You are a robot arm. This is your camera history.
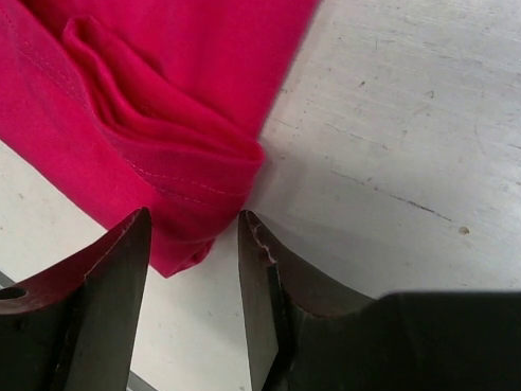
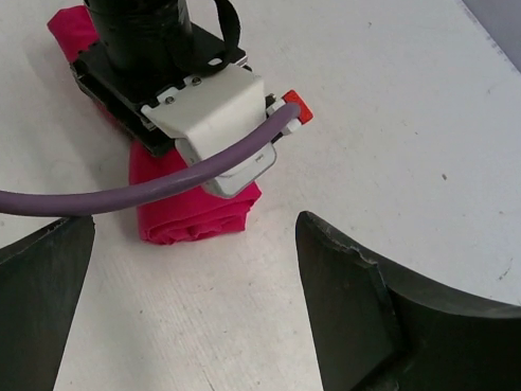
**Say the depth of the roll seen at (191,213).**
About 30.0 centimetres

